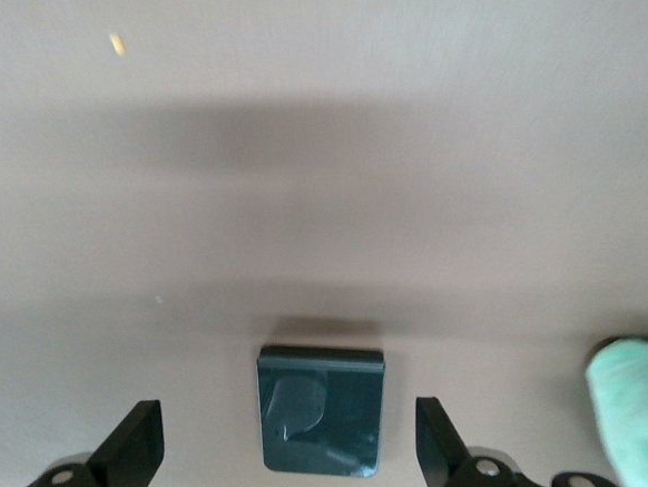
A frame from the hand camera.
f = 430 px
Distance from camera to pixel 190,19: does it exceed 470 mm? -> no
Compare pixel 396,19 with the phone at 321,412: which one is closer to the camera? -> Should be pixel 396,19.
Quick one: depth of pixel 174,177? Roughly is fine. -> 22 cm, roughly.
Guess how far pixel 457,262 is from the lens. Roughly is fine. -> Looks like 22 cm.
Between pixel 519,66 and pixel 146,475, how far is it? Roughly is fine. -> Close to 21 cm.
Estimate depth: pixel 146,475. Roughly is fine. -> Around 13 cm.
